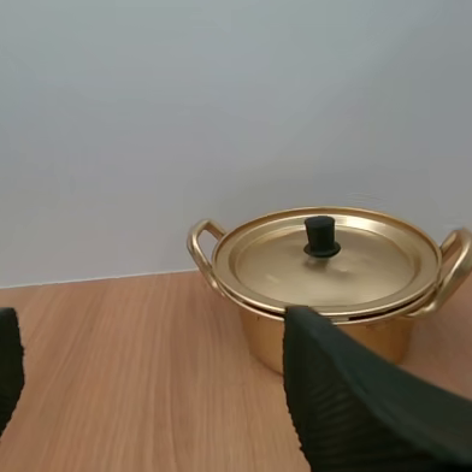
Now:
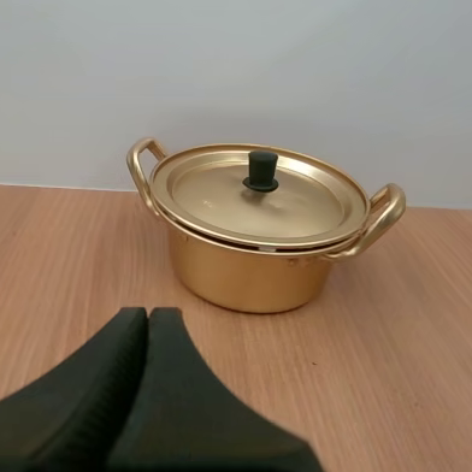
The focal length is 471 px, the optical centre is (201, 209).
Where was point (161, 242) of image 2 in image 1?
[233, 319]
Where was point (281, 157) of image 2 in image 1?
[339, 216]
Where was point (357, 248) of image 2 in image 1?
[435, 303]
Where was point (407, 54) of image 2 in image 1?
[449, 91]
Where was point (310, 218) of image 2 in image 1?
[379, 278]
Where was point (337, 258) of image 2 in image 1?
[417, 316]
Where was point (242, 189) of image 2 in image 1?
[304, 258]
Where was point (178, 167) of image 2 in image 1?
[238, 244]
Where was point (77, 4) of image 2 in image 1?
[122, 107]
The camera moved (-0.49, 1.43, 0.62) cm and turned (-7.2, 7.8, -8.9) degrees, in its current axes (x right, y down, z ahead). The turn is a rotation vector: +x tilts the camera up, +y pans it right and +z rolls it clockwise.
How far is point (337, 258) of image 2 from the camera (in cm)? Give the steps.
In image 1: (417, 316)
Lens distortion: small
Without the rotation = (417, 316) rotated by (7.2, -7.8, 8.9) degrees = (327, 277)
Shift in y = 277 − 258 = 19 px
Pixels from centre = 277 − 209 = 68 px
Depth = (focal length × move down − pixels from centre × move ahead) / shift = (471 × 1.43 − 68 × 0.62) / 19 = (673.53 − 42.16) / 19 = 631.37 / 19 = 33.2 cm
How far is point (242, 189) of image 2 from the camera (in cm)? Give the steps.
In image 1: (304, 258)
Lens distortion: small
Without the rotation = (304, 258) rotated by (7.2, -7.8, 8.9) degrees = (234, 208)
Shift in y = 208 − 189 = 19 px
Pixels from centre = 208 − 209 = -1 px
Depth = (focal length × move down − pixels from centre × move ahead) / shift = (471 × 1.43 − (-1) × 0.62) / 19 = (673.53 − (-0.62)) / 19 = 674.15 / 19 = 35.5 cm
